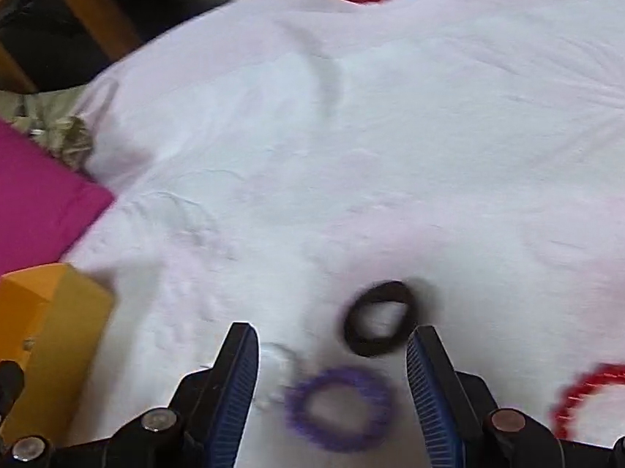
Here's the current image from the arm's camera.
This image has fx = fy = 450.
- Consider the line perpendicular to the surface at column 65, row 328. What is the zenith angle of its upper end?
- About 90°.
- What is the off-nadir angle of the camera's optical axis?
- About 50°.
